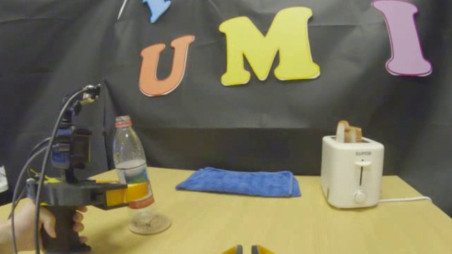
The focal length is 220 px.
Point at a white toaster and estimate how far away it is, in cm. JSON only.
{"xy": [352, 160], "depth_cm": 43.7}
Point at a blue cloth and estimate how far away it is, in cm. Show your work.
Position in the image: (265, 184)
Endpoints: (186, 179), (298, 184)
Span in pixels = sqrt((298 - 186)**2 + (184 - 179)**2) = 112 px
Actual span ~ 34.9 cm
Distance from the camera = focal length * actual span / span in pixels = 220 * 34.9 / 112 = 68.6 cm
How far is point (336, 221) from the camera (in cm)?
41.2
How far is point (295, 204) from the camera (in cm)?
52.4
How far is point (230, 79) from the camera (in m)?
0.784
